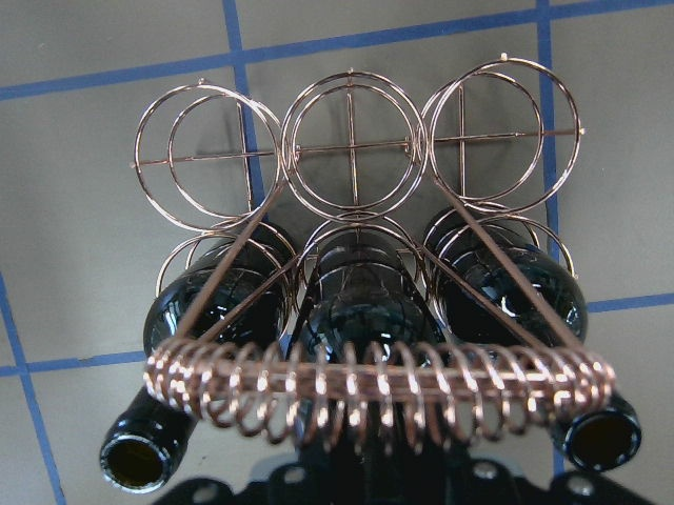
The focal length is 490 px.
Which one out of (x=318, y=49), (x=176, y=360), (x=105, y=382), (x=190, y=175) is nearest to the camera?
(x=176, y=360)

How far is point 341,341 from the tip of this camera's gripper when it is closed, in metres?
0.04

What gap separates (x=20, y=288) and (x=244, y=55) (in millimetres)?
285

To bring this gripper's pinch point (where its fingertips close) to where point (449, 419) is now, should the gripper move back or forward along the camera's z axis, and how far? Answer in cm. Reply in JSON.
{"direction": "back", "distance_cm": 5.8}

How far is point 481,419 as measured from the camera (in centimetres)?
10.3

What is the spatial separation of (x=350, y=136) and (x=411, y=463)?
302 millimetres

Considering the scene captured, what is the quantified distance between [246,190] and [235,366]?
327 mm

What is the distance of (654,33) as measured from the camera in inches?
14.51

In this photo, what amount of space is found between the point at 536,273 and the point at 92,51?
0.37m

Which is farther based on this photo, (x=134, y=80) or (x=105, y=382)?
(x=105, y=382)

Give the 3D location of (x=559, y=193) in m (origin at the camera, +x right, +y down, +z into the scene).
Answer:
(0.177, -0.046, 0.398)

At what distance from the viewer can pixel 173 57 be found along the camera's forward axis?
15.08 inches

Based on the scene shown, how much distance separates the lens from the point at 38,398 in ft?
1.49

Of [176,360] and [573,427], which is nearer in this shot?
[176,360]

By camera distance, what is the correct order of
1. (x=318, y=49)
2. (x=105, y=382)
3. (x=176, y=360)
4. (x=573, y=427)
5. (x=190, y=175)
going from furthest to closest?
(x=105, y=382) > (x=190, y=175) > (x=318, y=49) > (x=573, y=427) > (x=176, y=360)

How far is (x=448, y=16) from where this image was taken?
37.1 centimetres

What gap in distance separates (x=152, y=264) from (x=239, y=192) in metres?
0.10

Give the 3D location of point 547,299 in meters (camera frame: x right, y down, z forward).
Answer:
(0.099, 0.024, 0.235)

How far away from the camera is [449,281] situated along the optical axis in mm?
285

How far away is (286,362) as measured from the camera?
9.4 centimetres

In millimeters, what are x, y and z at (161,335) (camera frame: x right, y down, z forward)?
(-93, 44, 248)

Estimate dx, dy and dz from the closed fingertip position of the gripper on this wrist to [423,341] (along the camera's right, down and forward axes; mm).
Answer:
(21, -24, 33)

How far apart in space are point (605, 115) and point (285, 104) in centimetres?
25.3

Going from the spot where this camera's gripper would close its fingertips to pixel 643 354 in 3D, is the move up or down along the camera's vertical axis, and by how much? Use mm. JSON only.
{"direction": "down", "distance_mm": 32}

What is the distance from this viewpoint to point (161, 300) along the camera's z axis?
25.8cm

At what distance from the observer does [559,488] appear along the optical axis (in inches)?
4.09

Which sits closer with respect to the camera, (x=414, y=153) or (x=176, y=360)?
(x=176, y=360)
